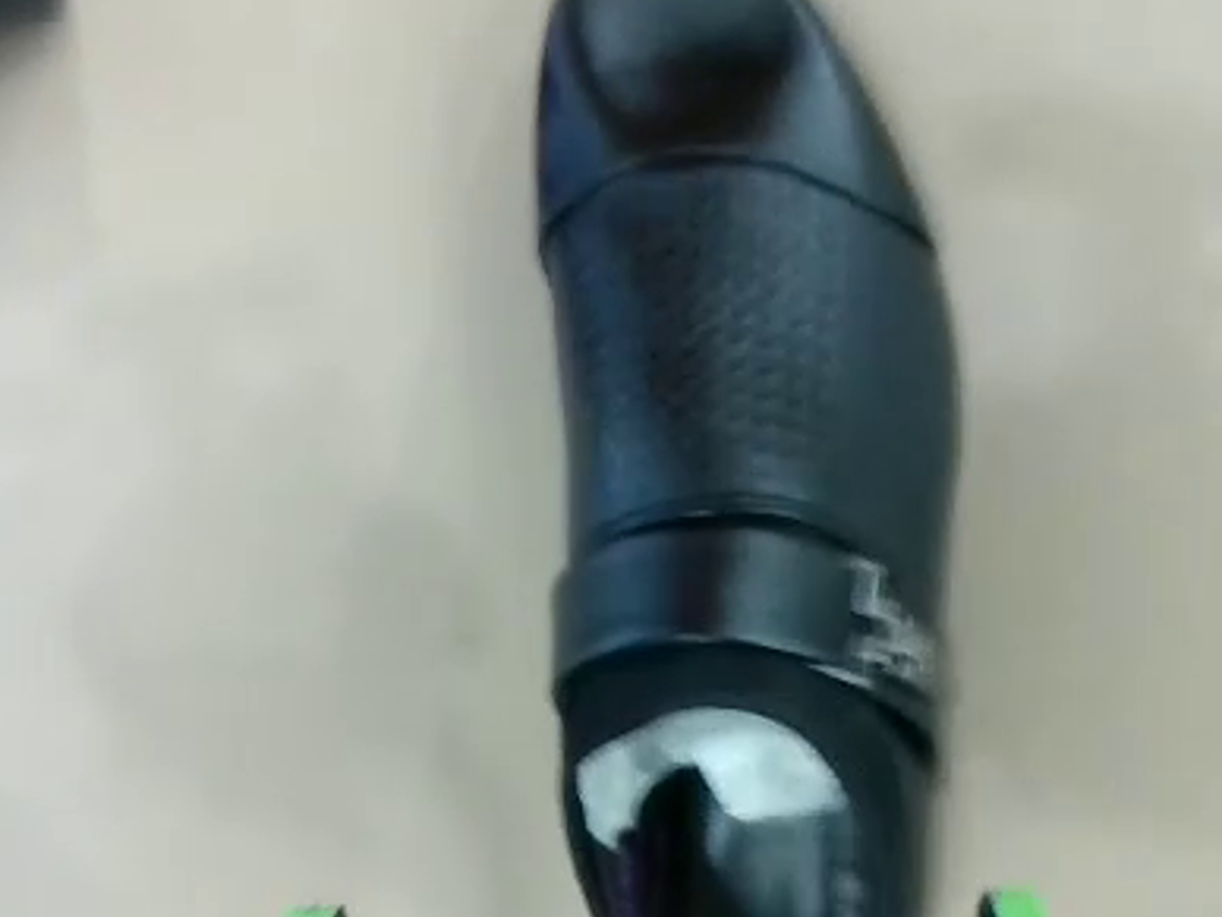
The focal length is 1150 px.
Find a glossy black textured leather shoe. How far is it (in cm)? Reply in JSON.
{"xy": [757, 363], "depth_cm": 21.6}
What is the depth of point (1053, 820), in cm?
28.6
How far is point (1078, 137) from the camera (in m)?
0.236
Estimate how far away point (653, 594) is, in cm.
20.6
